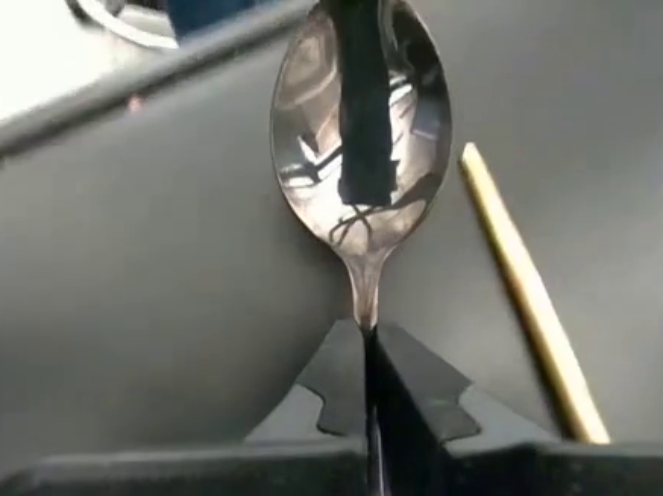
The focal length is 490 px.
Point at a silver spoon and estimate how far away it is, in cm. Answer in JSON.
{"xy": [360, 205], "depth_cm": 10.5}
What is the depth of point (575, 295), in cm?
12.9
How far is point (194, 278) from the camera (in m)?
0.128
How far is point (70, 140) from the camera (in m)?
0.134
